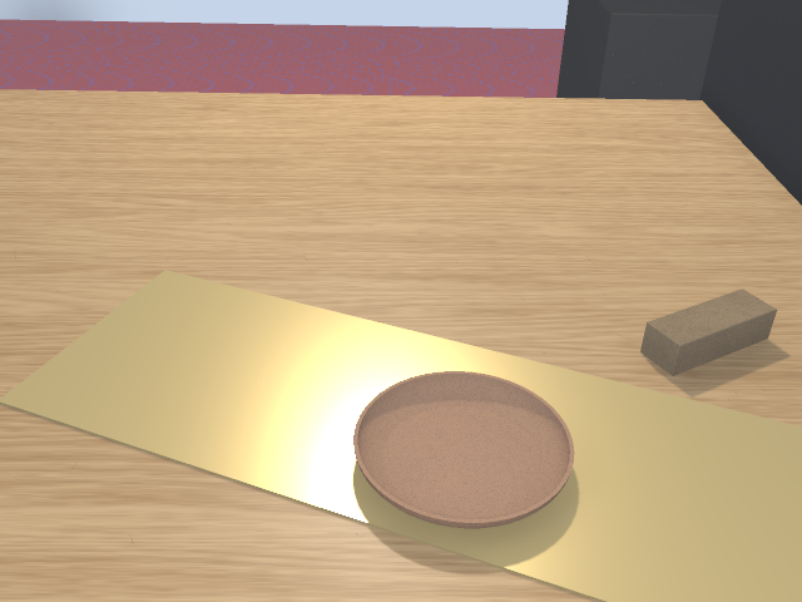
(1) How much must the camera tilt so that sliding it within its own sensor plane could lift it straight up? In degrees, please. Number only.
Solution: 33
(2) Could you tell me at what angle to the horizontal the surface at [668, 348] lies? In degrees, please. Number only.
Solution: 89
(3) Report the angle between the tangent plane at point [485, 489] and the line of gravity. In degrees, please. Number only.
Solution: 90
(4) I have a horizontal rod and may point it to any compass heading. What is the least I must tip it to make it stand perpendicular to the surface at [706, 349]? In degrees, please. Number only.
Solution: 0
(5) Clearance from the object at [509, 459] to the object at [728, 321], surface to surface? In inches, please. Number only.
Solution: 6.1
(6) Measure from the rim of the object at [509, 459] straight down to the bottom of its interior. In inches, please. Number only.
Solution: 0.8
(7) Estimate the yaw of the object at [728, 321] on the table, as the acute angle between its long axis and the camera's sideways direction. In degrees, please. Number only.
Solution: 29
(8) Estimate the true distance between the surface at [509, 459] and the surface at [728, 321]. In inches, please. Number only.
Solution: 11.5
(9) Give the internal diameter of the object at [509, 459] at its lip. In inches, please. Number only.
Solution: 7.0
